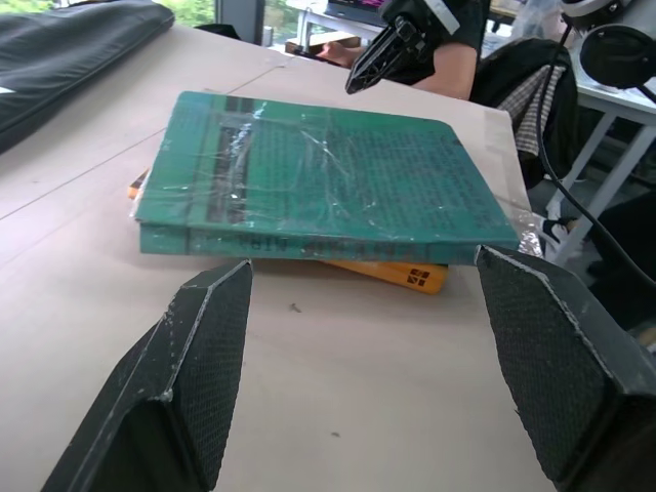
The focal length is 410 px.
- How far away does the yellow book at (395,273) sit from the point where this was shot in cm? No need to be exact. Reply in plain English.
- That's 26 cm.
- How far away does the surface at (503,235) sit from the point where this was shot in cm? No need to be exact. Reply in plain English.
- That's 25 cm.
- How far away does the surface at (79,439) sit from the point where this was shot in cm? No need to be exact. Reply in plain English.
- That's 6 cm.
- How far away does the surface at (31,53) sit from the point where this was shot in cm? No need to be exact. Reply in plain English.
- That's 41 cm.
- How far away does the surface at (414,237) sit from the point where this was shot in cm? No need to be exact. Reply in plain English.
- That's 24 cm.
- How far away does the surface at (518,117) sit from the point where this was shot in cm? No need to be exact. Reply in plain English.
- That's 89 cm.
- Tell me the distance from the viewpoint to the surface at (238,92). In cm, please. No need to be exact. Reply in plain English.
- It's about 50 cm away.
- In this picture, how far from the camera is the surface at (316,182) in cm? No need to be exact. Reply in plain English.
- It's about 27 cm away.
